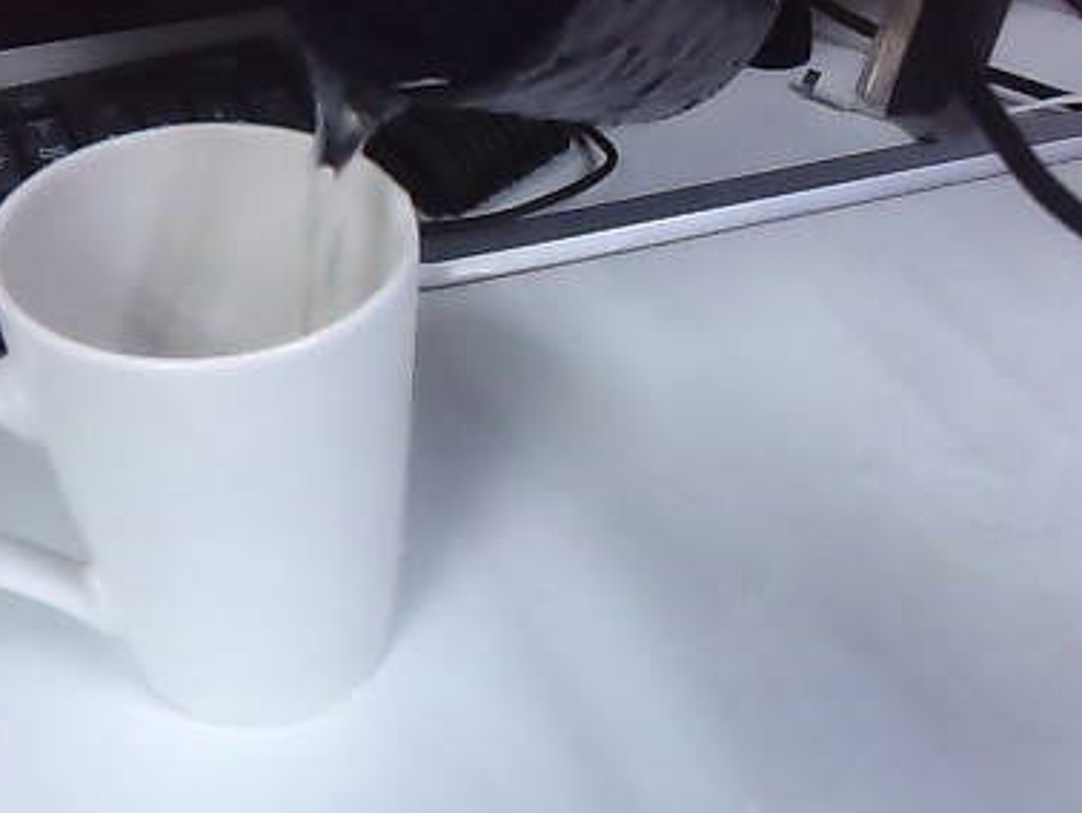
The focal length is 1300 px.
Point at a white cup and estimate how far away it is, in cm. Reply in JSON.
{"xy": [213, 393], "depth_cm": 23.6}
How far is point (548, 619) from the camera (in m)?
0.351
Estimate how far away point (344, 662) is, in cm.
32.0
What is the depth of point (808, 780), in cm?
31.7
